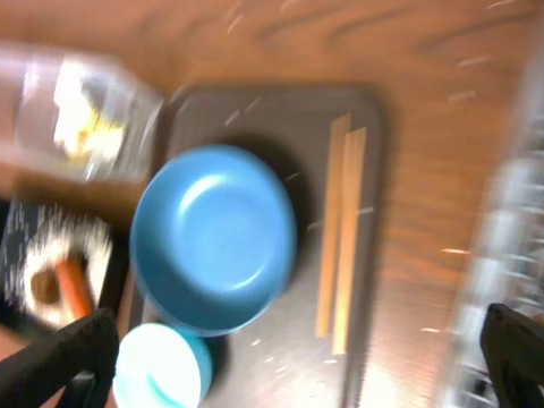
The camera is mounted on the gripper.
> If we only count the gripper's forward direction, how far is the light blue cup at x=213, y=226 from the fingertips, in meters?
Around 0.332 meters forward.
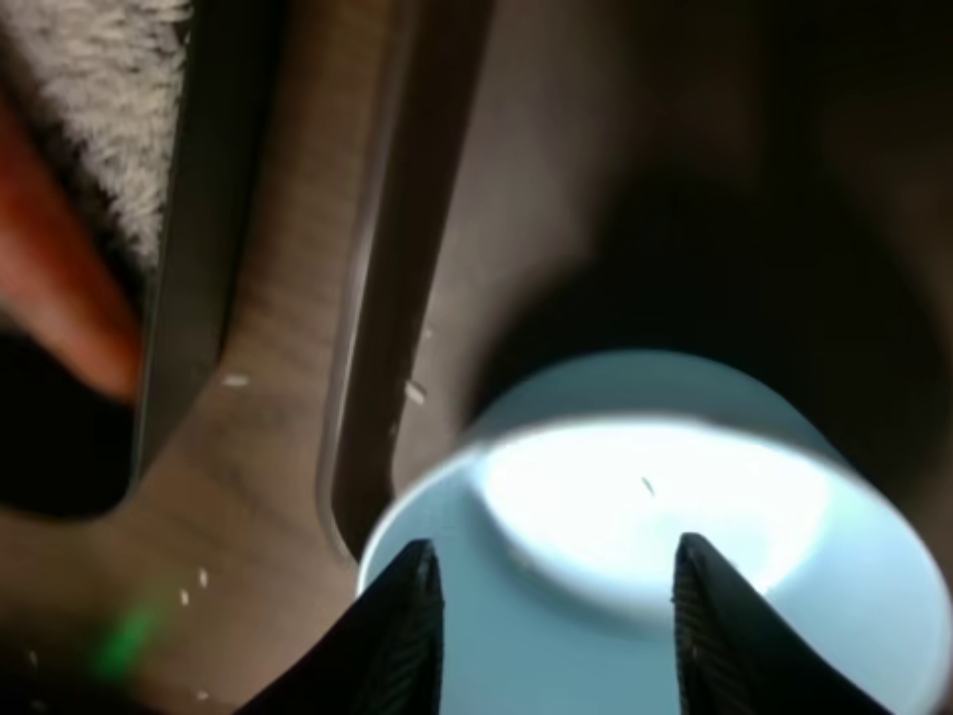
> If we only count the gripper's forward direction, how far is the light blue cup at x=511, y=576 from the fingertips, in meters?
Around 0.065 meters forward.
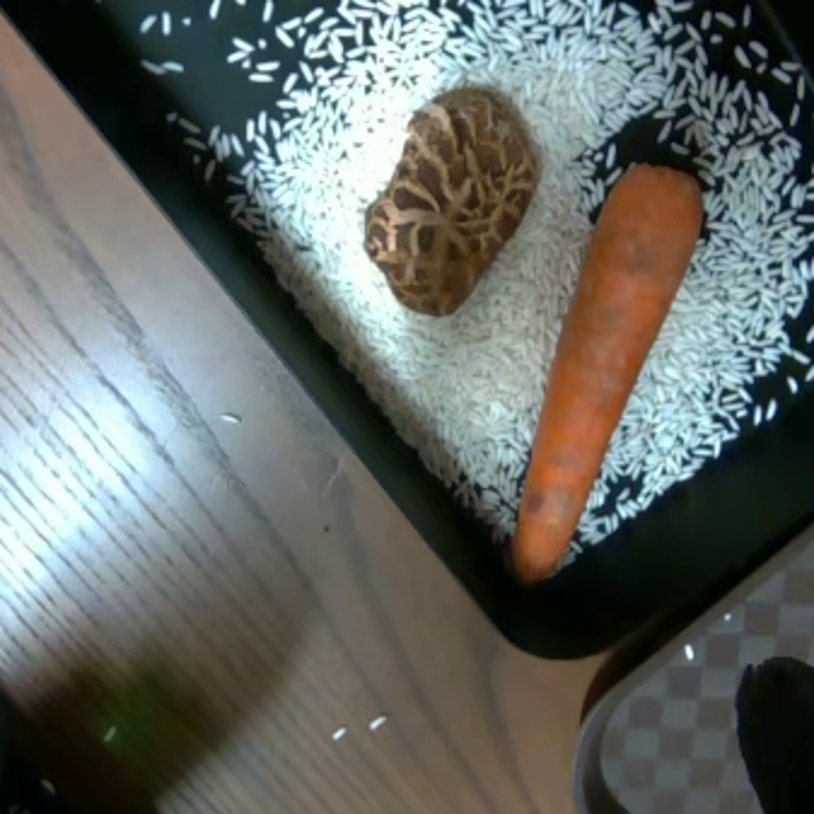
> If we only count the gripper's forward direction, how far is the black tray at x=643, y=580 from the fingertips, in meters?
Around 0.142 meters forward.
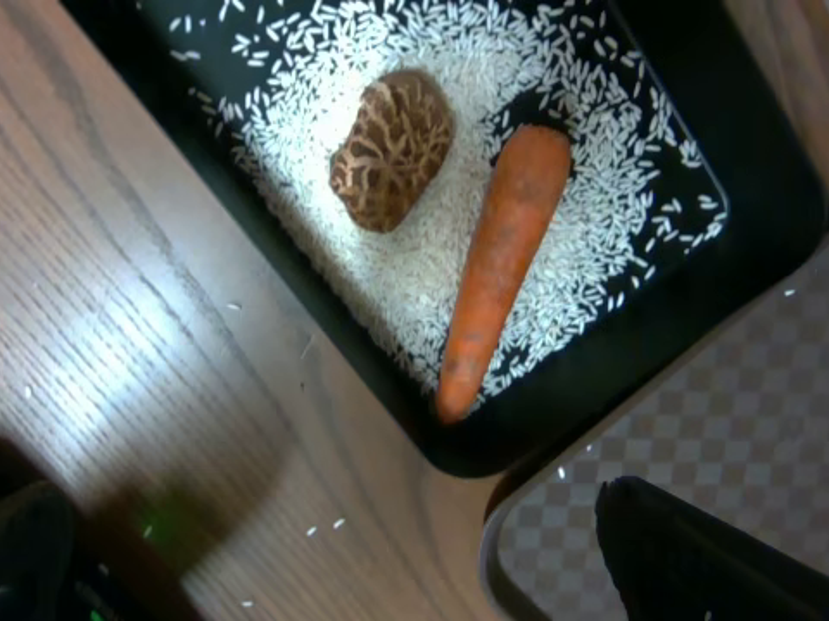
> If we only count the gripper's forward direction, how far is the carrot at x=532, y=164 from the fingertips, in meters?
Around 0.153 meters forward.
